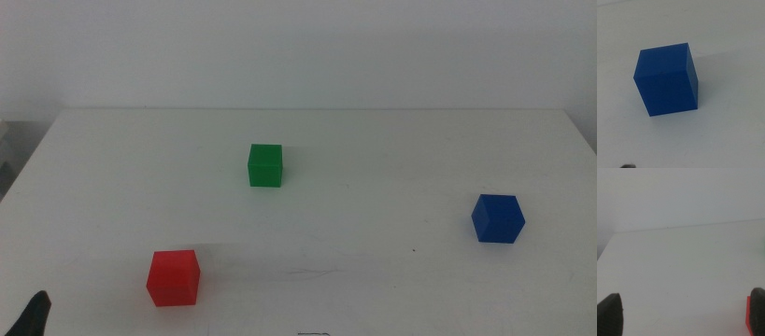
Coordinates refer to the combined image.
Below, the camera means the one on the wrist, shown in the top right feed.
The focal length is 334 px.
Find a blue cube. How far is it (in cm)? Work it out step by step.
Location: (666, 80)
Edges: (660, 47), (671, 112)
Size in pixels = sqrt((671 - 660)**2 + (112 - 47)**2) = 66 px
Physical size ~ 6.7 cm
Distance from the camera = focal length * physical size / size in pixels = 334 * 6.7 / 66 = 33.9 cm
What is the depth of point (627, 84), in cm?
39.9
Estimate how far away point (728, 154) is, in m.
0.29
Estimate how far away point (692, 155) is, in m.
0.30
